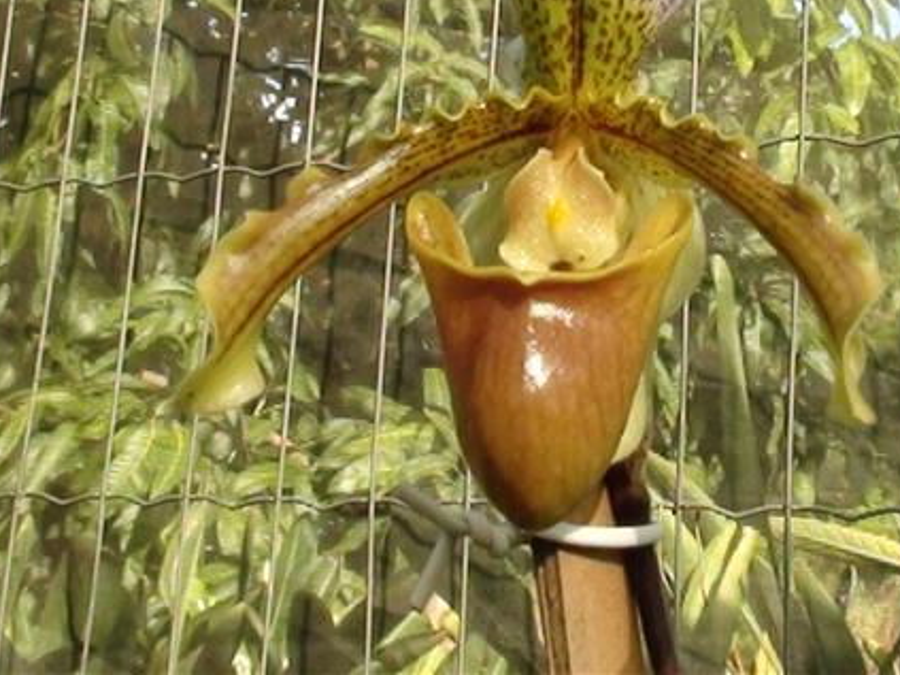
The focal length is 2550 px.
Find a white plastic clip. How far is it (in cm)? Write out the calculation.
Pixel: (601, 535)
Opposite edges: (530, 533), (660, 537)
Apparent size = √((660 − 530)² + (537 − 533)²) = 130 px
True size ≈ 1.6 cm
Depth = focal length × true size / apparent size = 2550 × 1.6 / 130 = 31.4 cm
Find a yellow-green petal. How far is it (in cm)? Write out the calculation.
Pixel: (332, 218)
Opposite edges: (179, 392), (558, 99)
Apparent size = √((558 − 179)² + (392 − 99)²) = 479 px
True size ≈ 6.5 cm
Depth = focal length × true size / apparent size = 2550 × 6.5 / 479 = 34.6 cm
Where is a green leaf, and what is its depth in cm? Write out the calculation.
Pixel: (735, 394)
Opposite edges: (718, 254), (745, 501)
Apparent size = √((745 − 718)² + (501 − 254)²) = 248 px
True size ≈ 5.1 cm
Depth = focal length × true size / apparent size = 2550 × 5.1 / 248 = 52.4 cm
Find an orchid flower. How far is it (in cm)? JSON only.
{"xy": [577, 120], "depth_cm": 34.4}
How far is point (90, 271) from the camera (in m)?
0.603
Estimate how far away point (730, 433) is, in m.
0.521
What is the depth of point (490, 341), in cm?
31.2
